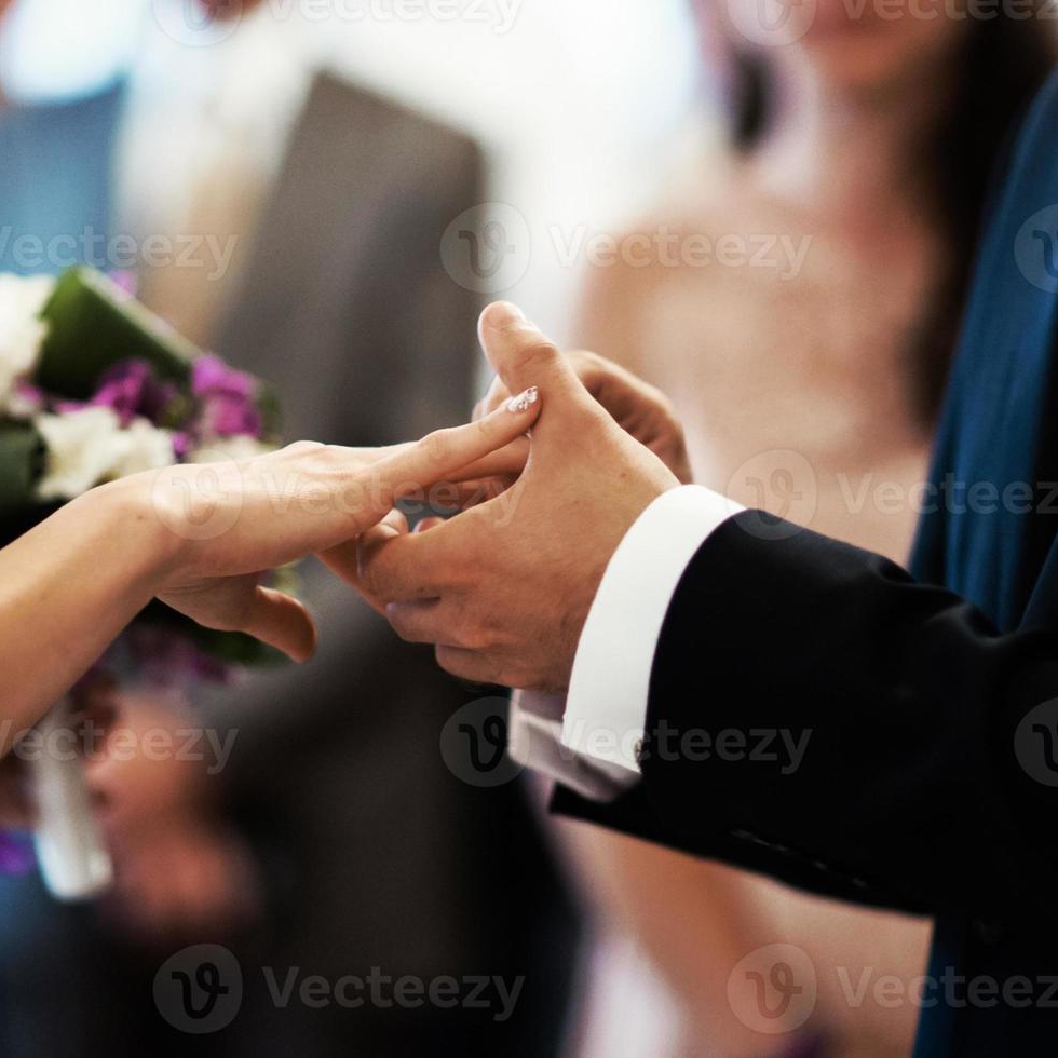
Operator: In this picture, how far from the camera is the bouquet?
Robot: 44.3 in
